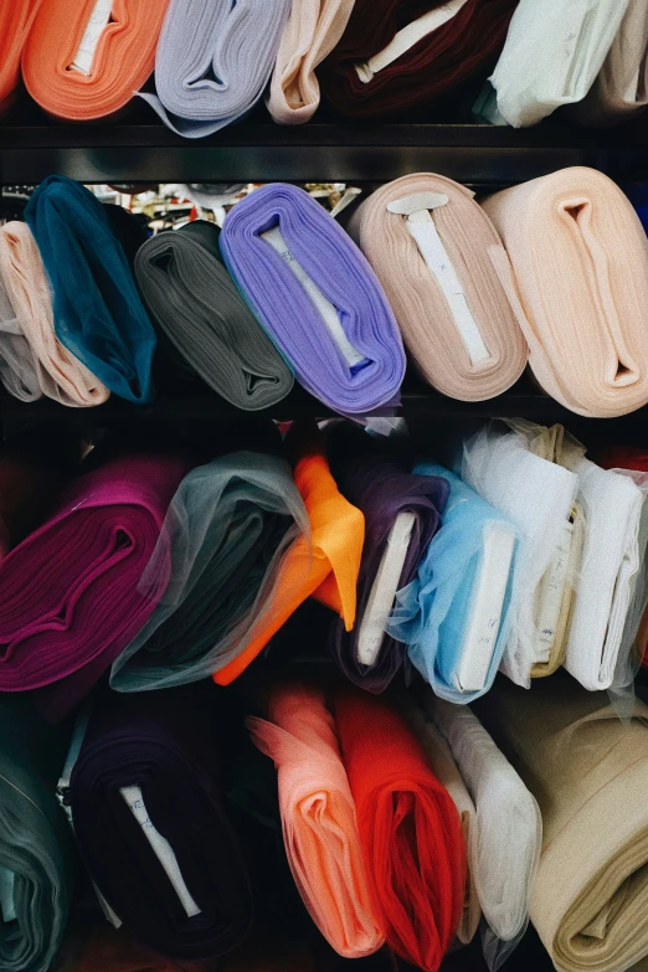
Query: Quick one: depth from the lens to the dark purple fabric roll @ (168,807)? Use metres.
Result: Roughly 1.049 m.
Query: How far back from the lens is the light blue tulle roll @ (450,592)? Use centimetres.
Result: 102.2 cm or so.
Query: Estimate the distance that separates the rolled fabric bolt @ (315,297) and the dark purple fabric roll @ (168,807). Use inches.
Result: Close to 20.1 in.
